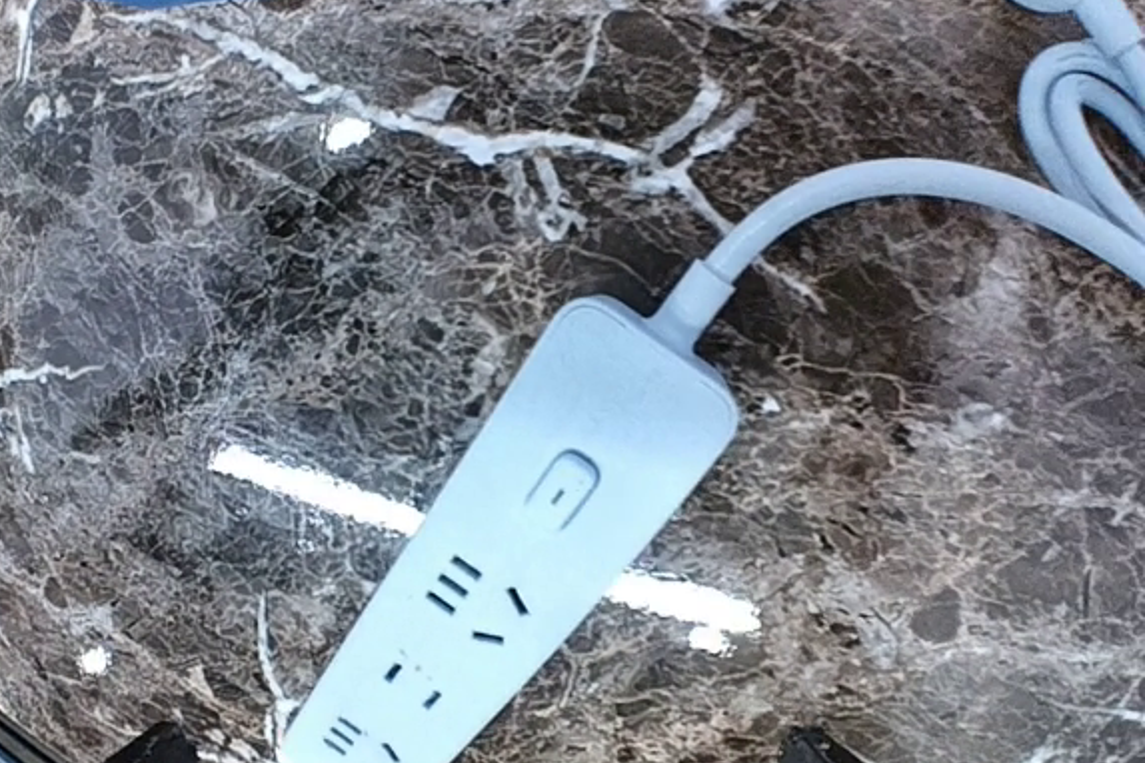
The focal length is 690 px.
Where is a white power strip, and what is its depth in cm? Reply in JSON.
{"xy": [610, 424], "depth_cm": 13.8}
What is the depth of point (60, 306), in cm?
21.1
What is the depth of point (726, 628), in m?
0.17
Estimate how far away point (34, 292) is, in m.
0.21
